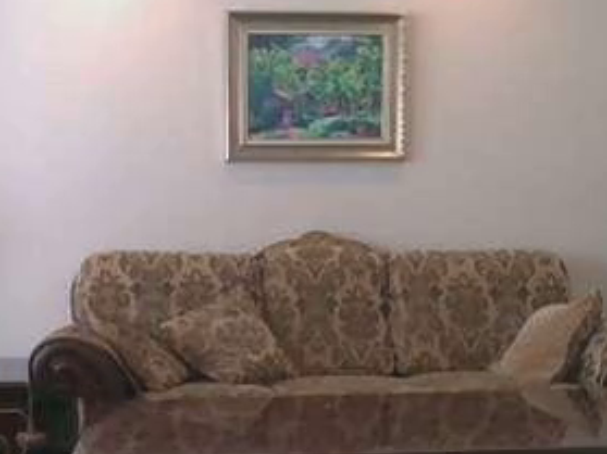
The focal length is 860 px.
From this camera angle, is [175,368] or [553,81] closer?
[175,368]

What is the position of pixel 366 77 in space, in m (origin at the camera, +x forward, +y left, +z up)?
(3.935, -0.264, 0.652)

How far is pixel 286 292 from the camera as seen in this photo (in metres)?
3.535

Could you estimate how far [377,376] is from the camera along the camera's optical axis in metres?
3.486

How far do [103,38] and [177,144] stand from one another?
1.838 feet

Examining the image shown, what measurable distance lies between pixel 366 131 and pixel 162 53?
96.3 centimetres

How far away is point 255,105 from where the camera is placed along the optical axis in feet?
12.615

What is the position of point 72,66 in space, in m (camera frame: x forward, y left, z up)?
(3.714, 1.005, 0.699)

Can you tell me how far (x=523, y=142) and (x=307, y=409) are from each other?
7.241 feet

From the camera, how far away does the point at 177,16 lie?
3.809 m

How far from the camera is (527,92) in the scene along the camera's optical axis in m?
4.071

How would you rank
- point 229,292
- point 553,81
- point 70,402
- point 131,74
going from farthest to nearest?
1. point 553,81
2. point 131,74
3. point 229,292
4. point 70,402

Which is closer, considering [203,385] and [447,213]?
[203,385]

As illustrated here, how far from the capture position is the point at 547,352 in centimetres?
326.1

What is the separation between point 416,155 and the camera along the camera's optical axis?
3968 mm

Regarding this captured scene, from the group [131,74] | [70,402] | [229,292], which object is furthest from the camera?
[131,74]

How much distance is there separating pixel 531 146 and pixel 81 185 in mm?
2018

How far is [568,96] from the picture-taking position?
410.3cm

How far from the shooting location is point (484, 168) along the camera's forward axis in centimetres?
401.7

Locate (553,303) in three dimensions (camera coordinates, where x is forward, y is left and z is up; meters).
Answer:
(3.680, -1.020, -0.323)

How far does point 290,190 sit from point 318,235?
261 millimetres

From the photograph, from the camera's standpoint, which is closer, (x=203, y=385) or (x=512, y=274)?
(x=203, y=385)

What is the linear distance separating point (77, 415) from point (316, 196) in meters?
1.528
